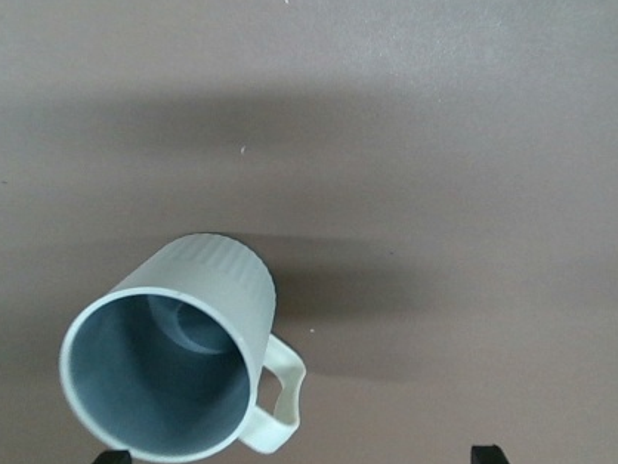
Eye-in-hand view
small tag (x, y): Not in frame.
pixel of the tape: Tape not found.
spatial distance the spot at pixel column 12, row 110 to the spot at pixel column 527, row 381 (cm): 33.2
